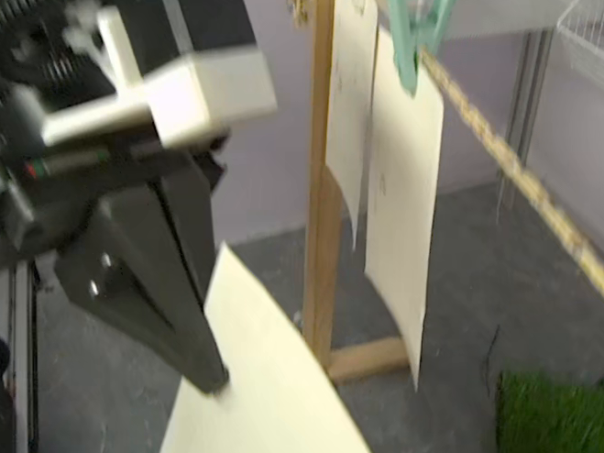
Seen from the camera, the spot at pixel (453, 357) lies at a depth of 69 centimeters.
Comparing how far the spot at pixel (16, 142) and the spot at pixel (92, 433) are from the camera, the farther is the spot at pixel (92, 433).
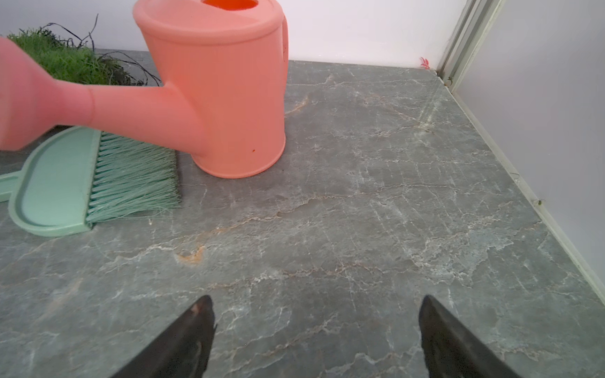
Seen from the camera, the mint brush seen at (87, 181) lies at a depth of 21 centimeters.
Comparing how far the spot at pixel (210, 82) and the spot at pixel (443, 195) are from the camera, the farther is the spot at pixel (443, 195).
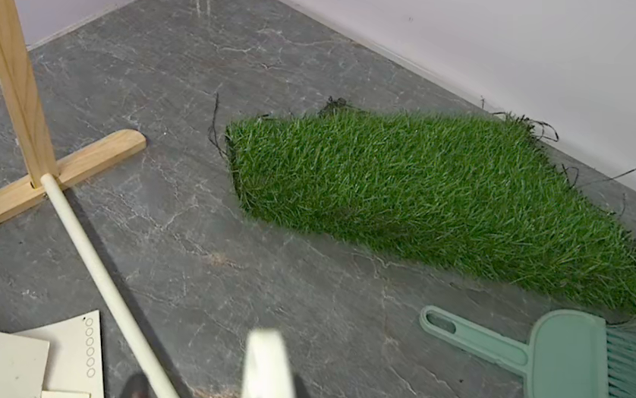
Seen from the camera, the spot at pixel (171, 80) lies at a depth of 62 centimeters.
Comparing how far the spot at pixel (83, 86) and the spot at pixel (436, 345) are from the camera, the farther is the spot at pixel (83, 86).
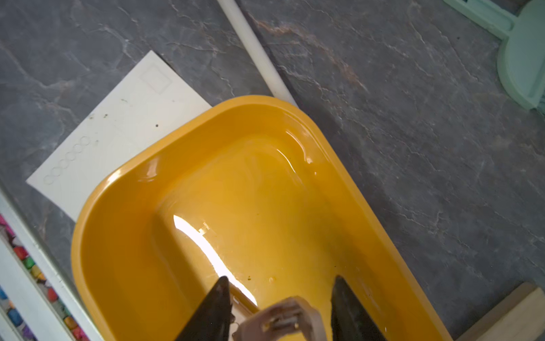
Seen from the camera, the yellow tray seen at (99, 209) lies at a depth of 14 centimeters.
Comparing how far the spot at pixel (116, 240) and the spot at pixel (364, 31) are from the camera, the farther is the spot at pixel (364, 31).
